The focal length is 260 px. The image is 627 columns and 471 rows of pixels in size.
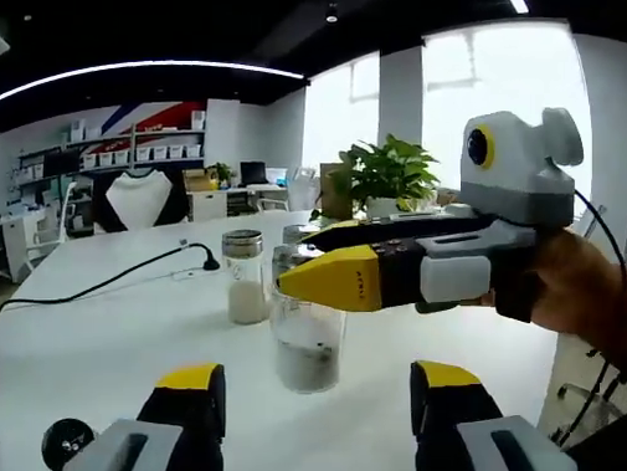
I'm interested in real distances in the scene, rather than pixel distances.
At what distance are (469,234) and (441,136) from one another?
2.668m

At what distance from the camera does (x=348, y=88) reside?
10.712 ft

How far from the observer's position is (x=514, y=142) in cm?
9.9

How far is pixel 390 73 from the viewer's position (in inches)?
100.60

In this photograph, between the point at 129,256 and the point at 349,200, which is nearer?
the point at 129,256

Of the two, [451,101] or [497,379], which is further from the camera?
[451,101]

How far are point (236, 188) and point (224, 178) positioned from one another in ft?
0.858

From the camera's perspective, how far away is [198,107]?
4.440m

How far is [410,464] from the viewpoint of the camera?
13.4 centimetres

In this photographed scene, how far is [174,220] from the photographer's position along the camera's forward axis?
3.414ft

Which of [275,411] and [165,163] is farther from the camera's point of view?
[165,163]

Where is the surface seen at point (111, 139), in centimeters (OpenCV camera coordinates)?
(-378.6, -185.6, 356.0)

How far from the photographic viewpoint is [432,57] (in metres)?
2.126

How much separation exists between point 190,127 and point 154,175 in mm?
4122

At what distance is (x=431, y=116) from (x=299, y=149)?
2.512m

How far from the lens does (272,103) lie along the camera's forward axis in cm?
498.4

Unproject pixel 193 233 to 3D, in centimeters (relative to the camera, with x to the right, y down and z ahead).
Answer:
(-41.7, -1.3, 83.9)
